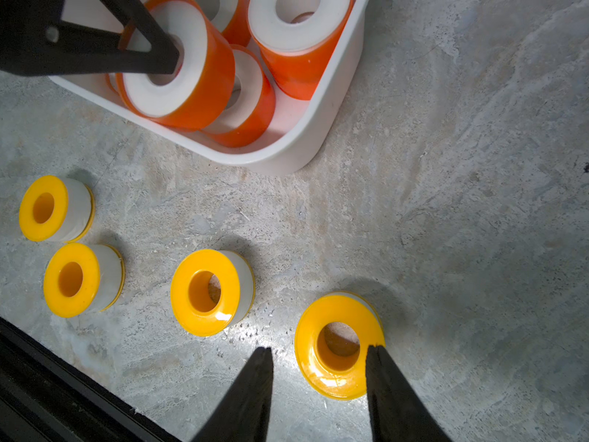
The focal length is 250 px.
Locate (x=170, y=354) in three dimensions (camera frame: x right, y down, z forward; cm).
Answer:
(-10.1, 10.3, 21.5)

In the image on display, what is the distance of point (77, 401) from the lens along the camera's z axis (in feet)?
0.807

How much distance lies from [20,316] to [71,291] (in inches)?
3.57

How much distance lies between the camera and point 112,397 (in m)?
0.233

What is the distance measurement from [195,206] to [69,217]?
4.66 inches

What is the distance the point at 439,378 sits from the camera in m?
0.155

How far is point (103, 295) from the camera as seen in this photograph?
0.224 meters

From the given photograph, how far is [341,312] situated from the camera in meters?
0.155

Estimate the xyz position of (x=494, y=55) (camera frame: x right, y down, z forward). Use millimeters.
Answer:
(144, -111, 166)

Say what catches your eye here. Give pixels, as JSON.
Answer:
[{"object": "storage box", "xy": [311, 130]}]

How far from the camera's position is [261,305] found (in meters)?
0.197

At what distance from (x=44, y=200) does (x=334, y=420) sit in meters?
0.313

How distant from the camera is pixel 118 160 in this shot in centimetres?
25.8

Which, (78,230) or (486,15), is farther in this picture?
(78,230)

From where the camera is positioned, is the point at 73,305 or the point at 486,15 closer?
the point at 486,15

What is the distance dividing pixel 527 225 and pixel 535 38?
124mm

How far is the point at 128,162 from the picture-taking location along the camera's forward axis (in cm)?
25.4

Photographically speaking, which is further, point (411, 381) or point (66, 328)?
point (66, 328)
